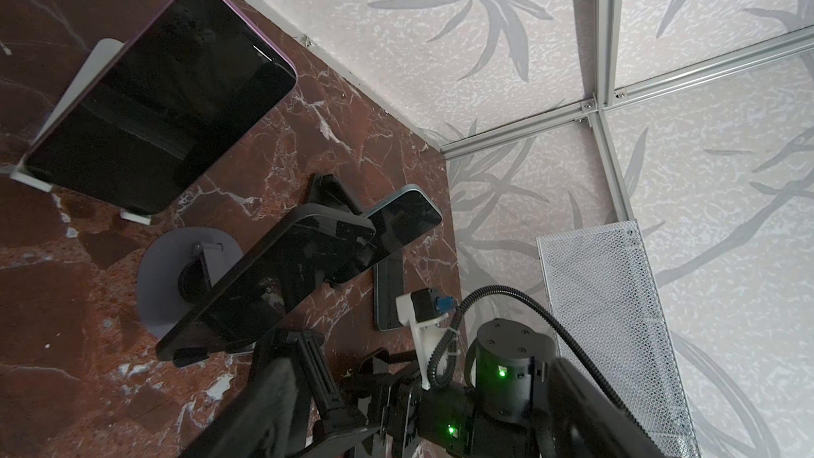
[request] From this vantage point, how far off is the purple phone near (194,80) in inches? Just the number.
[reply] 7.3
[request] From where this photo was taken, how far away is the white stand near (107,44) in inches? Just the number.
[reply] 9.4
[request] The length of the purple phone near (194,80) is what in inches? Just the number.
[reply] 5.7
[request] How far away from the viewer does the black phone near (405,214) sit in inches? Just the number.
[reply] 13.0
